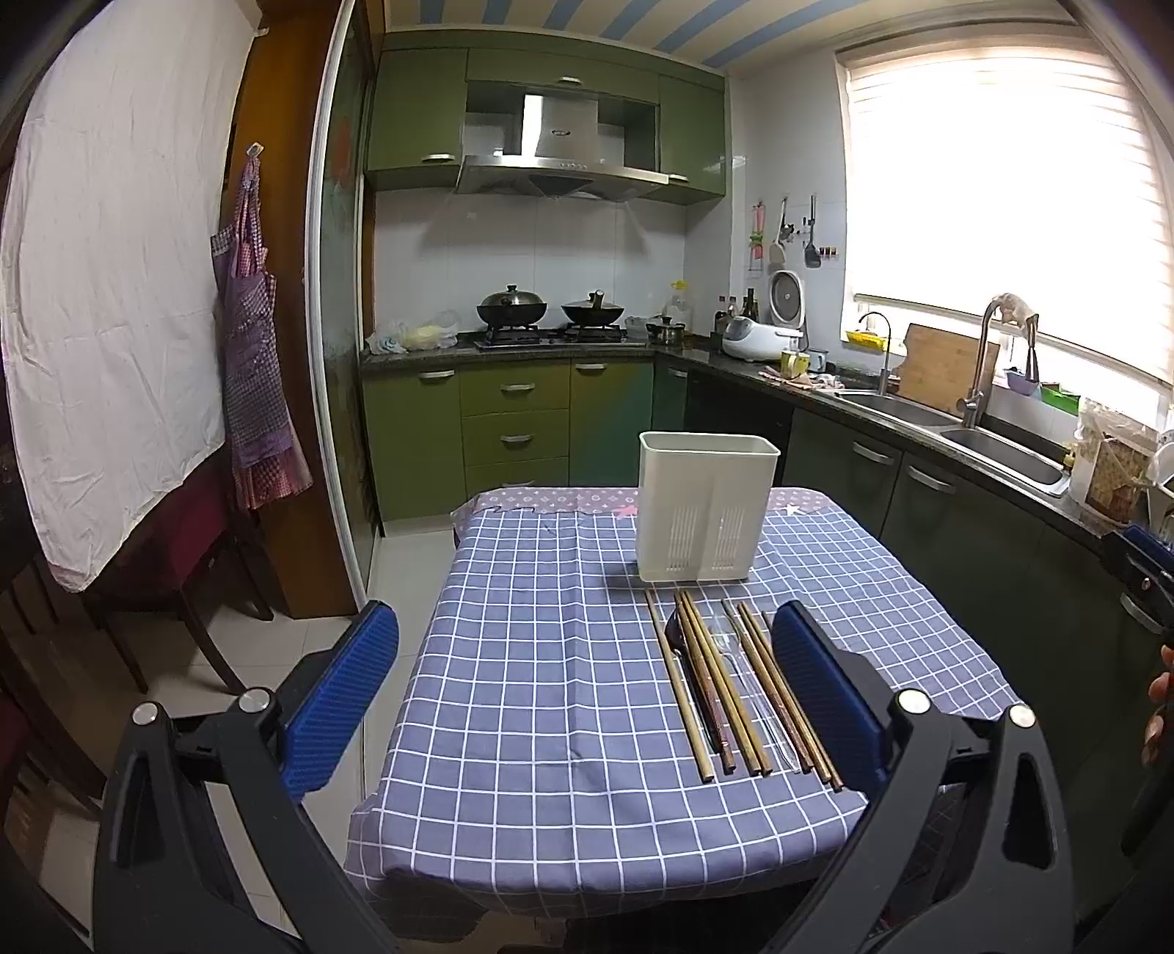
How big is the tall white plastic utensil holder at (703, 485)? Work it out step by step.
Physical size ≈ 16.7 cm
Edges: (704, 580), (710, 434)
Size in pixels = √((710 - 704)² + (580 - 434)²) = 146 px
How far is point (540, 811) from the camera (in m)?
0.244
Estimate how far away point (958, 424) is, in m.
0.997
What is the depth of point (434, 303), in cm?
208.2
